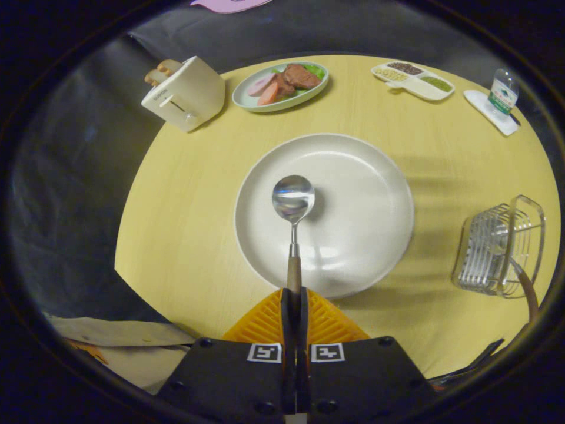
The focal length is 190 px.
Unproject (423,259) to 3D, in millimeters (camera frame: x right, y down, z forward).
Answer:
(155, 60, 165)

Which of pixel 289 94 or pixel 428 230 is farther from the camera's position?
pixel 289 94

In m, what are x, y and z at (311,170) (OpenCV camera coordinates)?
(0.036, -0.061, 0.240)

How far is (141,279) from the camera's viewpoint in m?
0.357

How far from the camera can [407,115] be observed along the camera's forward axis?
0.219 m

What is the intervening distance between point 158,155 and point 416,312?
2.171 ft

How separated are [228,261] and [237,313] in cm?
8.8

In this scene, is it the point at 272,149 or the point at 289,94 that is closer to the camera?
the point at 272,149

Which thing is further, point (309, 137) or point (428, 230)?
point (309, 137)

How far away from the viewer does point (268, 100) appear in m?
0.291

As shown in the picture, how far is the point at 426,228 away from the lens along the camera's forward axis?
0.571 feet

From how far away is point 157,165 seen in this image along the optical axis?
1.406ft

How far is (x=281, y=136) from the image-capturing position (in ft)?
0.938

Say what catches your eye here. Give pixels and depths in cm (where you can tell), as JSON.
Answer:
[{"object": "small bottle", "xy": [502, 91]}, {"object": "wood-handled utensil", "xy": [525, 289]}, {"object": "large white plate", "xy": [368, 194], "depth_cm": 20.4}, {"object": "metal spoon", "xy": [293, 203]}, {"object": "cream toaster", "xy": [186, 94], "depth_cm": 27.4}, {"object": "wire cutlery holder", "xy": [498, 247]}]

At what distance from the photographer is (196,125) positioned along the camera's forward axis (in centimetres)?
36.5

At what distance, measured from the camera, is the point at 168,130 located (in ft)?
1.546

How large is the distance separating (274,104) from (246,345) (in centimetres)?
34.3

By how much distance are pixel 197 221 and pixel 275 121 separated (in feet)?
0.771
